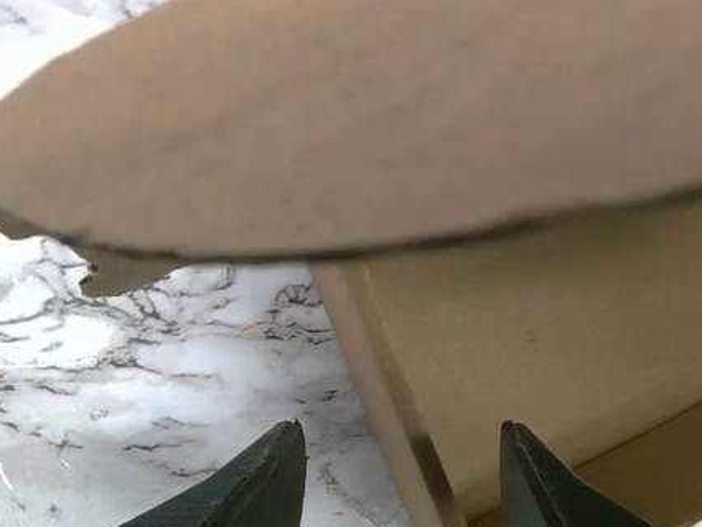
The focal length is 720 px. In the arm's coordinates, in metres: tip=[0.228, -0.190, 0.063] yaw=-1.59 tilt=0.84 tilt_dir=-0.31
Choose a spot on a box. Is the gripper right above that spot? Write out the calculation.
Box: at (600, 257)
Where the gripper would land: (384, 426)
Gap right in the image ≈ 0.077 m
Gap up in the image ≈ 0.041 m
Image right, in the arm's axes = (cos(yaw), sin(yaw)) = (cos(-1.59), sin(-1.59)) = (-0.019, -1.000)
Image up, in the arm's axes = (-sin(yaw), cos(yaw)) = (1.000, -0.019)
Move = gap right × image right + gap up × image up = 0.077 × (-0.019, -1.000) + 0.041 × (1.000, -0.019) = (0.040, -0.078) m
Target = tip + move = (0.228, -0.190) + (0.040, -0.078) = (0.268, -0.268) m
Distance to move = √(0.040² + (-0.078)²) = 0.088 m
Lined up (within 0.02 m)? 0.088 ≥ 0.02, so no
